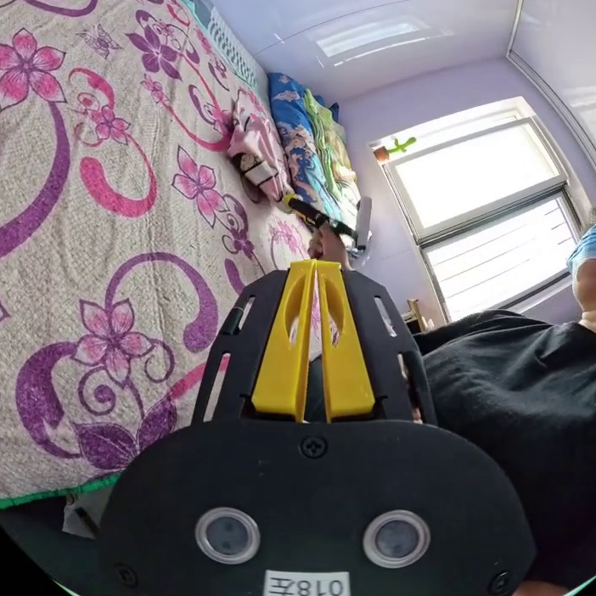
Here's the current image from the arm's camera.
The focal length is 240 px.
What distance is the surface at (317, 150) from the camera at? In inches, please. Format: JSON Answer: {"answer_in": 38.9}
From the camera's viewpoint, is the surface at (338, 102) closer in than the surface at (288, 75)? Format: JSON Answer: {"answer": false}
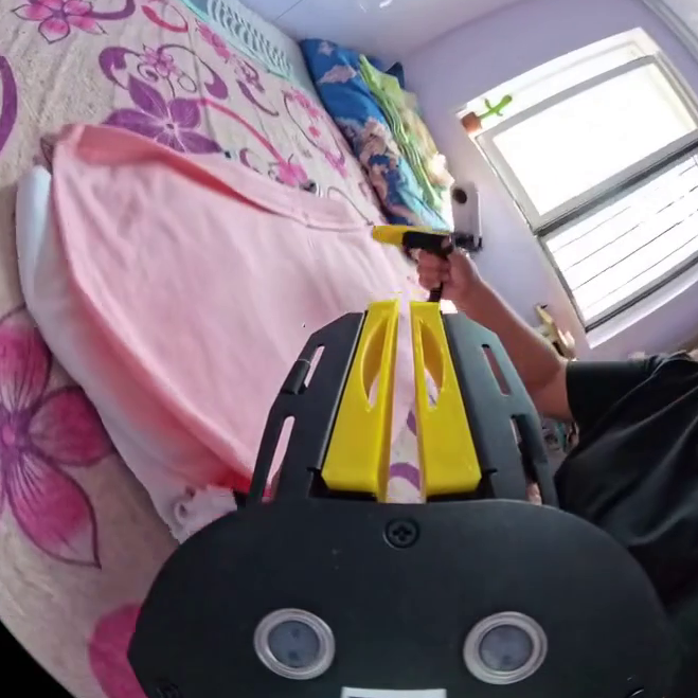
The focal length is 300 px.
What distance is the surface at (550, 519) from the camera at? In inches, please. Format: JSON Answer: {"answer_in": 1.8}
From the camera's viewpoint, is the surface at (347, 464) closer in than the surface at (392, 212)? Format: JSON Answer: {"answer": true}
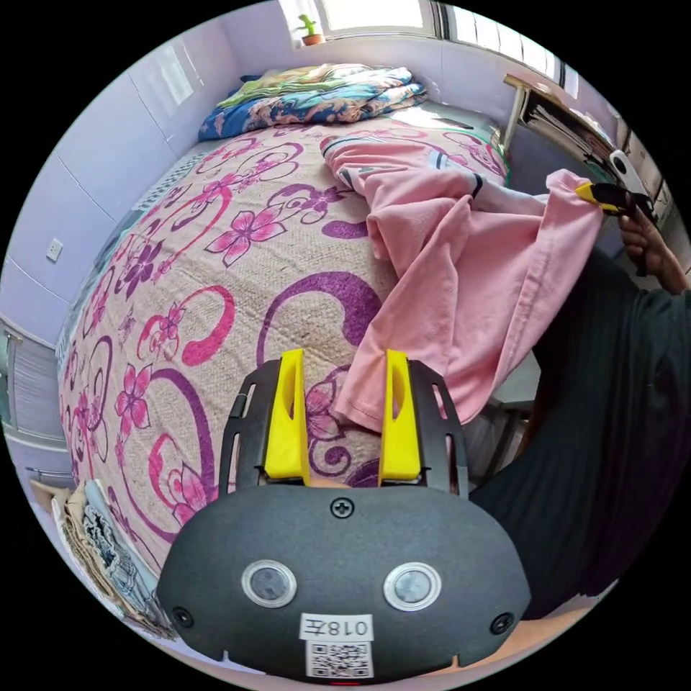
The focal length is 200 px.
What distance is the surface at (308, 359) from the camera at? In inches, please. Format: JSON Answer: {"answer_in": 6.9}
From the camera's viewpoint, is the surface at (396, 256) closer in than the surface at (172, 276)? Format: JSON Answer: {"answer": true}
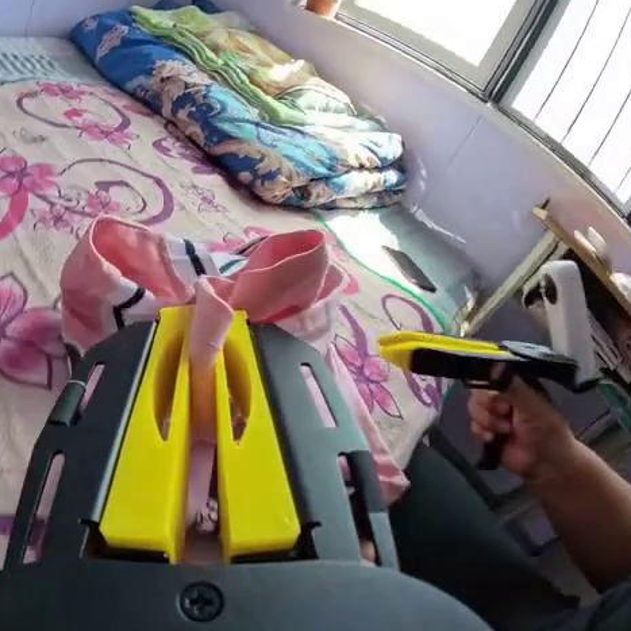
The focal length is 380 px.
What distance is the surface at (516, 272) from the camera at? In inches, please. Format: JSON Answer: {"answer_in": 37.6}
From the camera's viewpoint, is the surface at (358, 156) closer in than the surface at (392, 237)? Format: JSON Answer: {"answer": true}
